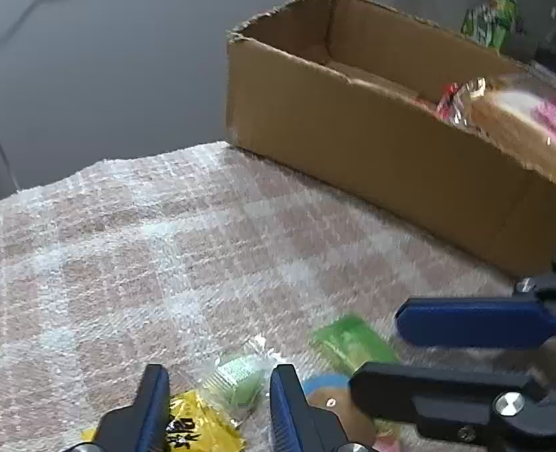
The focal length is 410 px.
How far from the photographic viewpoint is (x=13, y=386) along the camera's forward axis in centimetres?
11.0

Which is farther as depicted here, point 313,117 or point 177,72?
point 177,72

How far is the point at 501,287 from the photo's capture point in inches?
7.12

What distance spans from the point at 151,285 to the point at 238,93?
0.104 m

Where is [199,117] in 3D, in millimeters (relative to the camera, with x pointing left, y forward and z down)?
(126, 657, -182)

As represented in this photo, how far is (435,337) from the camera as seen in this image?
13.2 cm

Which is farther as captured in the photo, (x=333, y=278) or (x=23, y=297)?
(x=333, y=278)

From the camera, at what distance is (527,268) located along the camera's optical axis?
0.572 ft

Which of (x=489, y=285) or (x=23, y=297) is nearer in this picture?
(x=23, y=297)

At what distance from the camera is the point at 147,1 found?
485mm

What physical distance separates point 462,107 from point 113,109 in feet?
1.669

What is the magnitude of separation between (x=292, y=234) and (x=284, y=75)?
0.071 meters

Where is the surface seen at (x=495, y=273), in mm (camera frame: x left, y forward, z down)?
(-111, 186, 21)

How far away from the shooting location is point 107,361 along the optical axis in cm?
12.4

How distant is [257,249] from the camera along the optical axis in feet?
0.560

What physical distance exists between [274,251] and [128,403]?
3.36 inches

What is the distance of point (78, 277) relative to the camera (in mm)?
145

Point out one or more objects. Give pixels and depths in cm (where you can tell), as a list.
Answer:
- yellow packet (200, 439): 10.7 cm
- green can (490, 19): 74.7 cm
- clear-green packet (238, 379)
